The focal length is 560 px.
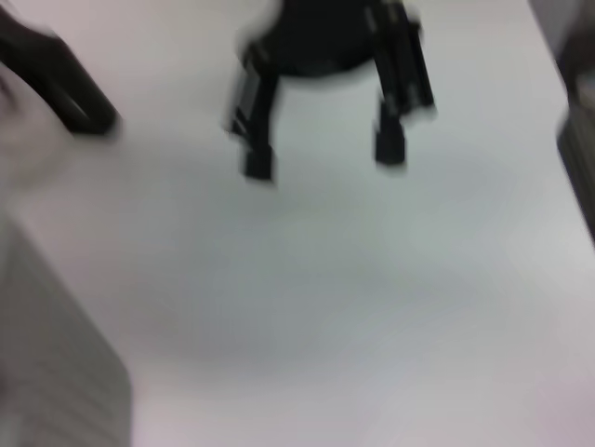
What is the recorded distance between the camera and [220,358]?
34.2 centimetres

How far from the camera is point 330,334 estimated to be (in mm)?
346

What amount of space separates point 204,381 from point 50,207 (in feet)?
0.584

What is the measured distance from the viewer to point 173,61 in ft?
1.602

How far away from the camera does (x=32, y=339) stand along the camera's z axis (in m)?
0.202

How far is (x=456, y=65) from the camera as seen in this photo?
46.4 centimetres

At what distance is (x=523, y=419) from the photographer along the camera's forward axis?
31.3cm

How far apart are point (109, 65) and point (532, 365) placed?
1.314ft

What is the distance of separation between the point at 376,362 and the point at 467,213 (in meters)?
0.123

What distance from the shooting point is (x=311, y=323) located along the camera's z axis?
0.350m

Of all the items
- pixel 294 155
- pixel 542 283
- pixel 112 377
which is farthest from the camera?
pixel 294 155

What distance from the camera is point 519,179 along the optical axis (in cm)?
39.8

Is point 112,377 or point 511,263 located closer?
point 112,377

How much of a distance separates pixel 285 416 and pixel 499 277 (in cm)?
15.8

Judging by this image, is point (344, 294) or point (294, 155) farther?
point (294, 155)

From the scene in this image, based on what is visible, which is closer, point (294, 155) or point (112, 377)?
point (112, 377)

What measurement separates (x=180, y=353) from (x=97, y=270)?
0.086m

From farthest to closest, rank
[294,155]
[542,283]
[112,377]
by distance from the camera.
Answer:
[294,155], [542,283], [112,377]

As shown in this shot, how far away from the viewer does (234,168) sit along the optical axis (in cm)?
42.1

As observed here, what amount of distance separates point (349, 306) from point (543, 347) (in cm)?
11.4

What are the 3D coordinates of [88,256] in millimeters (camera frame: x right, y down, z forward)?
(-138, 20, 387)

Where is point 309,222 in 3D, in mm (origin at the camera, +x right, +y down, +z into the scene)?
(12, -4, 390)

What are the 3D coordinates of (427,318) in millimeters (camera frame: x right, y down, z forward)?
(82, 55, 347)
